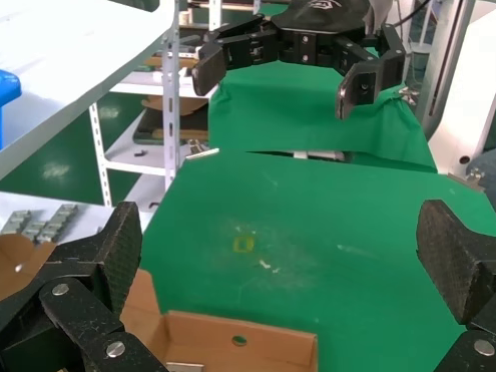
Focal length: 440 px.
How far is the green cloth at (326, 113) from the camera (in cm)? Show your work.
True size ≈ 62.5 cm
Endpoints: (210, 101), (418, 123)
Apparent size = √((418 − 210)² + (123 − 101)²) = 209 px
Depth = focal length × true size / apparent size = 440 × 62.5 / 209 = 131.6 cm
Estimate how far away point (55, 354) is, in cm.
10.2
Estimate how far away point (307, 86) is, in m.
1.313
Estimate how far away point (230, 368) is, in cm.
49.6
